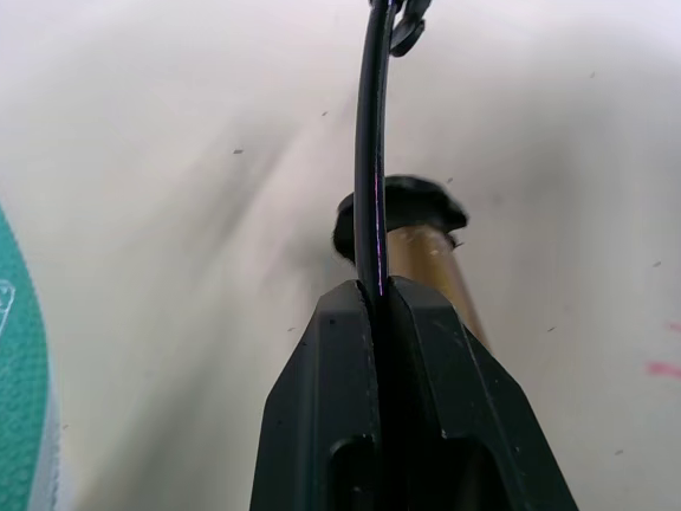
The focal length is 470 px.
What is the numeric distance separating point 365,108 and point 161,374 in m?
0.100

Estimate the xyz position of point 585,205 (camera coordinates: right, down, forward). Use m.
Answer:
(0.105, -0.022, 0.199)

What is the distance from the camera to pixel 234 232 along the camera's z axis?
0.178 meters

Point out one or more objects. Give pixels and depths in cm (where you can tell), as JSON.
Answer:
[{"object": "ball", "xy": [0, 367]}, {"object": "hose", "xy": [367, 141], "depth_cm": 10.7}]

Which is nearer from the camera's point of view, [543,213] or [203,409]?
[203,409]

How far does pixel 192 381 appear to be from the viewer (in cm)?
14.1

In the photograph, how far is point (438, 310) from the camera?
0.241 feet

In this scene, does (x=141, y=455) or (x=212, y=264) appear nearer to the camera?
(x=141, y=455)

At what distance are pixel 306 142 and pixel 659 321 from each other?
0.157 m

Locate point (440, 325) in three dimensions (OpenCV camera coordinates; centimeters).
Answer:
(1.5, 1.1, 7.0)

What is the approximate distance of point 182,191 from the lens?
0.193 meters

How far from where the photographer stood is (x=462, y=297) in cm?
13.2

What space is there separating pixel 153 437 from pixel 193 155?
0.124 meters

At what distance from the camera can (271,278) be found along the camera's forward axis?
16.4 centimetres

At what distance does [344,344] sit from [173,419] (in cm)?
8.9

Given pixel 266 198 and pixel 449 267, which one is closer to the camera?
pixel 449 267

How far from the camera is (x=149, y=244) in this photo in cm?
17.4

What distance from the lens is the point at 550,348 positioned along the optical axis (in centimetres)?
15.6
